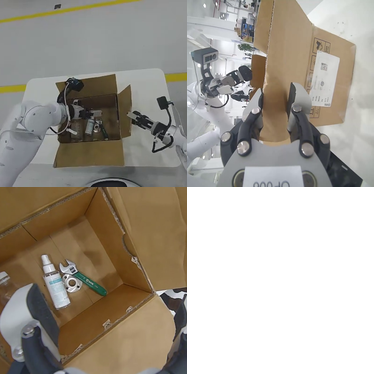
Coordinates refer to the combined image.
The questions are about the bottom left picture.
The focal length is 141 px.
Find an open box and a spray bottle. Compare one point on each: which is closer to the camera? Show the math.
Open box: at (112, 229), depth ≈ 28.8 cm
Spray bottle: at (55, 288), depth ≈ 33.9 cm
Depths: 28.8 < 33.9
Closer: open box
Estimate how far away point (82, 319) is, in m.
0.36
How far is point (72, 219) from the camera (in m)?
0.33
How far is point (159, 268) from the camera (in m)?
0.28
